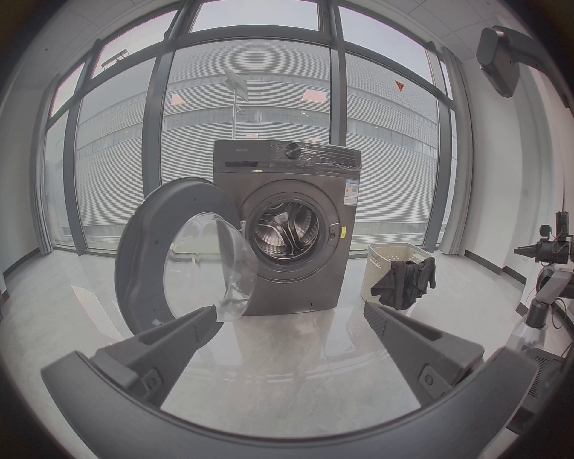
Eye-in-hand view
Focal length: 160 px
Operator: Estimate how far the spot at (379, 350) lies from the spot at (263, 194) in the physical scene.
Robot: around 859 millimetres
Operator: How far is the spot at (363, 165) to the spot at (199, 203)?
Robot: around 1343 millimetres
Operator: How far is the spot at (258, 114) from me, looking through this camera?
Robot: around 1004 millimetres
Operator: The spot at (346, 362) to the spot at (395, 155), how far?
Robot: around 1672 millimetres
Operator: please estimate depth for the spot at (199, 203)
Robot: around 320 millimetres
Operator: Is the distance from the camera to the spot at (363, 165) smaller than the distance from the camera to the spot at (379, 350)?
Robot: no
